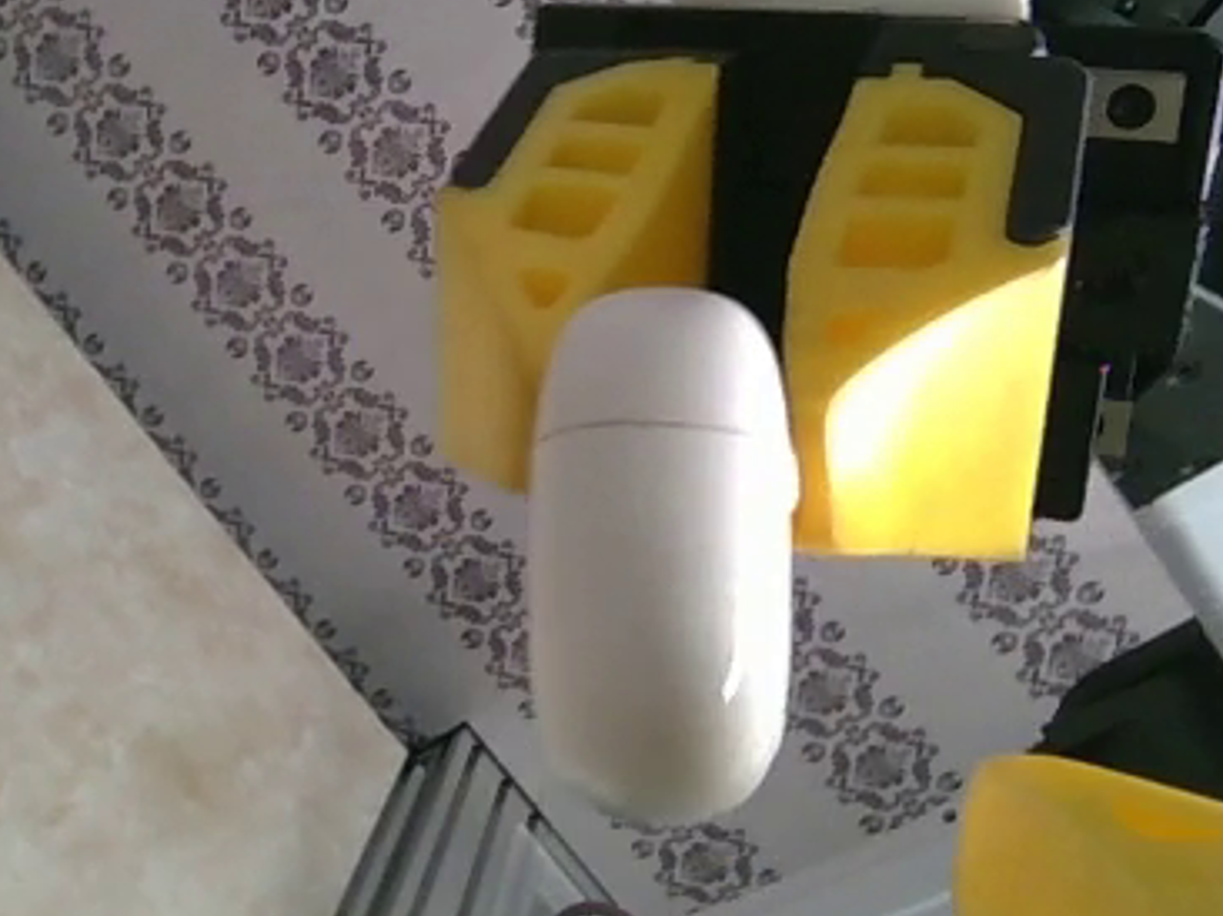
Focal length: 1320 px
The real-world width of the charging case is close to 21 mm.
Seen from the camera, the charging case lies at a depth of 101 mm.
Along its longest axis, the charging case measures 43 mm.
